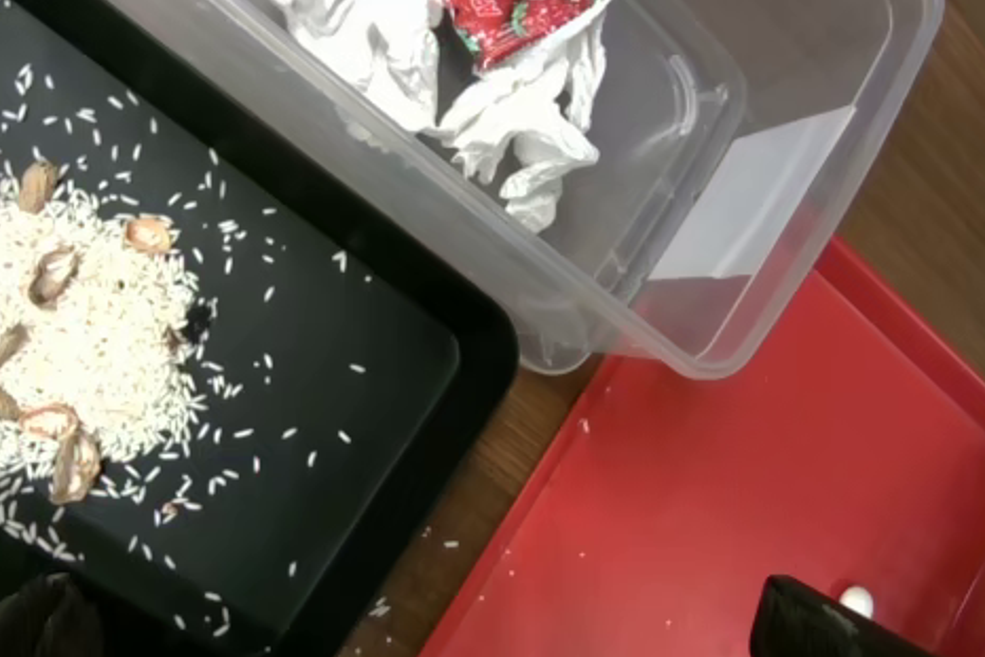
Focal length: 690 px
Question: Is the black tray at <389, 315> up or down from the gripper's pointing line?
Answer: Down

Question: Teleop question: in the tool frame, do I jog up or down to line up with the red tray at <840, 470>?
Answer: Down

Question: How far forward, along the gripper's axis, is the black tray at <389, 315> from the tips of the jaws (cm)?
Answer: Approx. 20.7 centimeters

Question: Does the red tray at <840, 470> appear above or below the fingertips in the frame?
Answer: Above

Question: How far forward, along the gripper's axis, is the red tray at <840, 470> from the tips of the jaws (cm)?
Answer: Approx. 23.7 centimeters

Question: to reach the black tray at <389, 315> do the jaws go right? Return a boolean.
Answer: False

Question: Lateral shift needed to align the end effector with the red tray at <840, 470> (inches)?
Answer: Right: 8.8 inches

